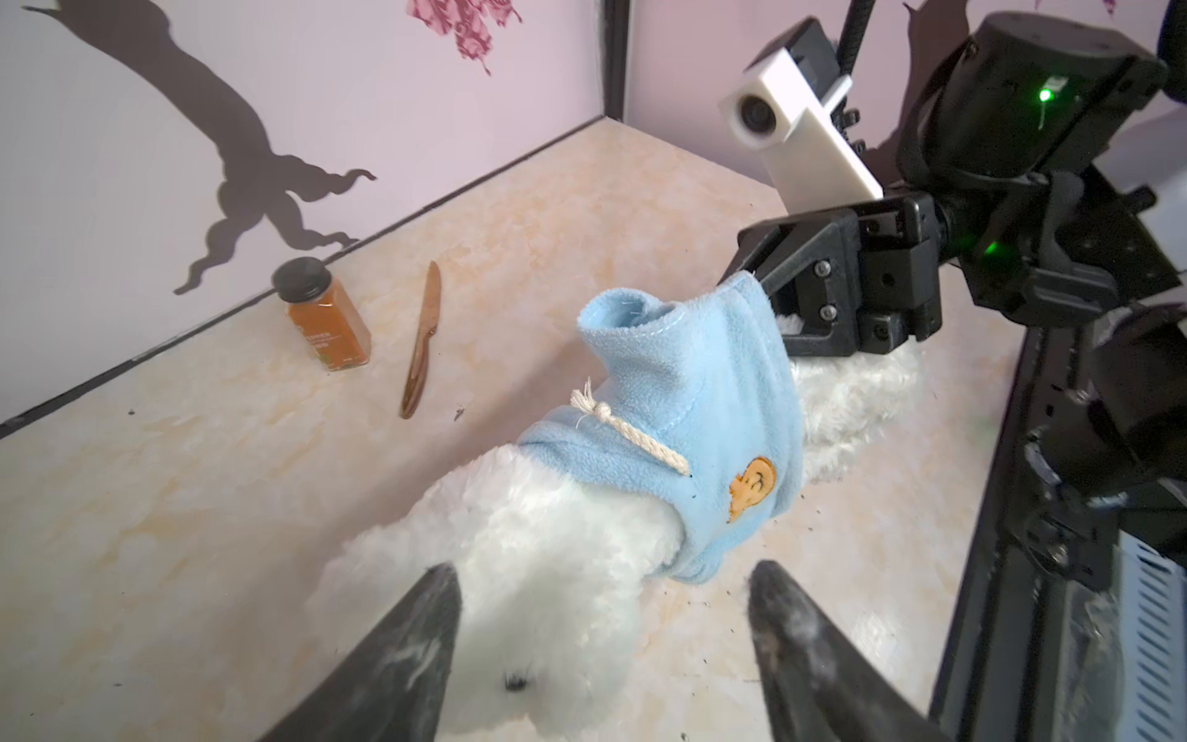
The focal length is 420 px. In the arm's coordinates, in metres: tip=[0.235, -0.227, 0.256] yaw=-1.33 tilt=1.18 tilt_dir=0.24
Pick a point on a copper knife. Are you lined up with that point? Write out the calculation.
Copper knife: at (430, 307)
Spot straight below the gripper: (596, 643)
Offset right in the picture ≈ -0.190 m
Offset up in the picture ≈ 0.333 m
Picture right, in the arm's axes = (cos(yaw), sin(yaw)) = (cos(-1.33), sin(-1.33)) = (0.238, -0.971)
Picture up, in the arm's axes = (-sin(yaw), cos(yaw)) = (0.971, 0.238)
Move = offset right · picture right + offset up · picture up = -0.190 · (0.238, -0.971) + 0.333 · (0.971, 0.238) = (0.278, 0.264) m
Target = tip + move = (0.235, -0.227) + (0.278, 0.264) = (0.513, 0.037) m
Distance to move = √(0.278² + 0.264²) = 0.383 m
Lined up (within 0.02 m)? 0.383 ≥ 0.02, so no
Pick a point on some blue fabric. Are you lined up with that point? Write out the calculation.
Blue fabric: at (698, 384)
Spot straight below the gripper: (596, 643)
Offset right in the picture ≈ 0.041 m
Offset up in the picture ≈ 0.076 m
Picture right, in the arm's axes = (cos(yaw), sin(yaw)) = (cos(-1.33), sin(-1.33)) = (0.238, -0.971)
Picture up, in the arm's axes = (-sin(yaw), cos(yaw)) = (0.971, 0.238)
Move = offset right · picture right + offset up · picture up = 0.041 · (0.238, -0.971) + 0.076 · (0.971, 0.238) = (0.084, -0.022) m
Target = tip + move = (0.235, -0.227) + (0.084, -0.022) = (0.319, -0.249) m
Distance to move = √(0.084² + (-0.022)²) = 0.087 m
Lined up (within 0.02 m)? 0.087 ≥ 0.02, so no
